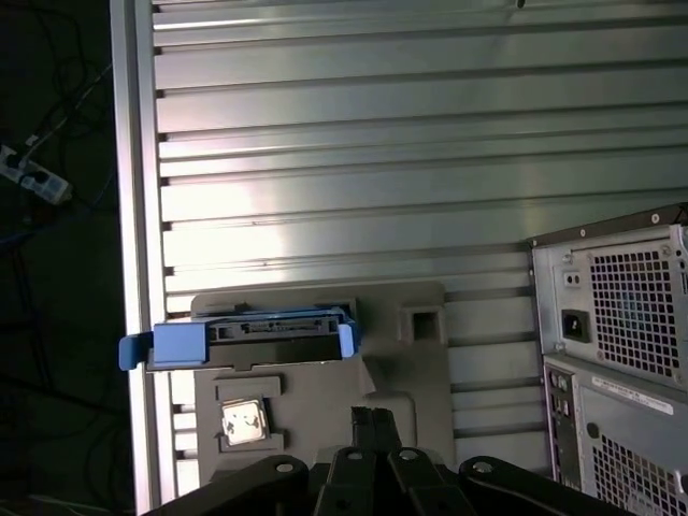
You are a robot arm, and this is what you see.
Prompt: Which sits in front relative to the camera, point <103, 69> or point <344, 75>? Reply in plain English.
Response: From the camera's viewpoint, the closer of point <103, 69> and point <344, 75> is point <344, 75>.

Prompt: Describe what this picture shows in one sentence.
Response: A black gripper reaches over a grey fixture holding a blue-ended bracket and a small square chip, with a metal computer case off to the right.

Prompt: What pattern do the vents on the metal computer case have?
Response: A grid of small holes

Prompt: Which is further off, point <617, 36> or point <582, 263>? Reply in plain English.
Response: Of point <617, 36> and point <582, 263>, the one sitting further away is point <617, 36>.

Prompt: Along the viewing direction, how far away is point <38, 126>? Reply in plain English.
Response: The depth of point <38, 126> is 119.5 cm.

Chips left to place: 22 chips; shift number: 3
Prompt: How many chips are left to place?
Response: 22 chips

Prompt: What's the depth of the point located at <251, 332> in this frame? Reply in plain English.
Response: In this image, the depth of the point located at <251, 332> is roughly 21.7 cm.

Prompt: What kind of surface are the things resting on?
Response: They rest on a silvery metal table with long grooves.

